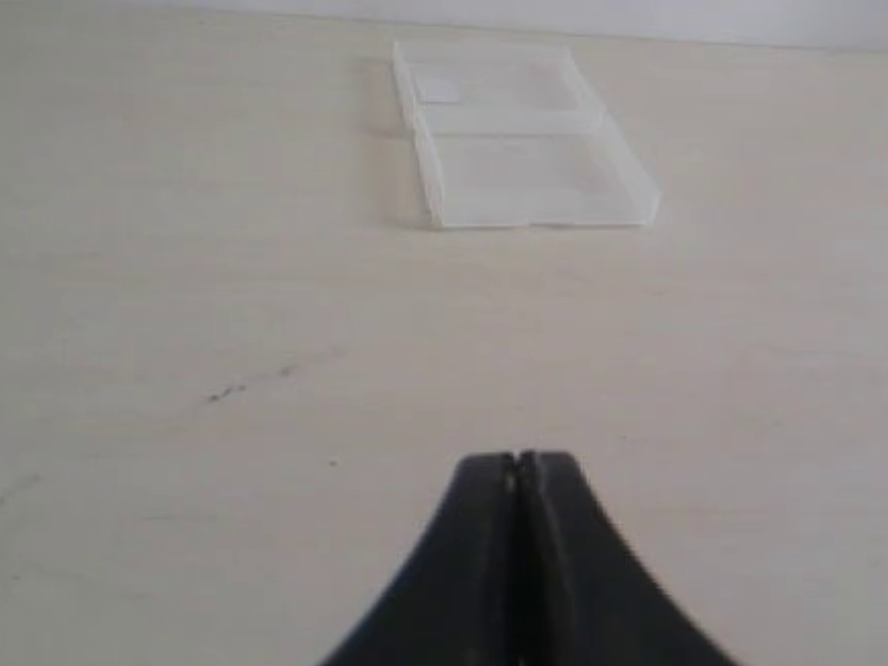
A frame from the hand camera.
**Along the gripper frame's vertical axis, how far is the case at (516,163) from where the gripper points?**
down 6.5 cm

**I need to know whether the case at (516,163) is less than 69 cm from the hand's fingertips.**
yes

